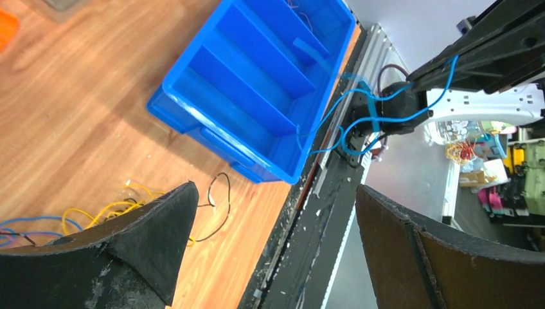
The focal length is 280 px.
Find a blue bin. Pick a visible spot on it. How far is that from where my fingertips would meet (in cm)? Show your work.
Where the fingertips would meet: at (274, 189), depth ≈ 14.9 cm
Blue bin: at (245, 89), depth ≈ 37.4 cm
Forward = object depth - fingertip depth = 37.4 - 14.9 = 22.5 cm
Right of the fingertips ≈ -4.2 cm
Down from the fingertips ≈ -10.8 cm
Total distance = sqrt(forward^2 + right^2 + down^2) = sqrt(22.5^2 + (-4.2)^2 + (-10.8)^2) = 25.3 cm
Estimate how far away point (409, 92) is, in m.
0.48
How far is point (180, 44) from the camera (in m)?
0.38
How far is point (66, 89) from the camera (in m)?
0.29
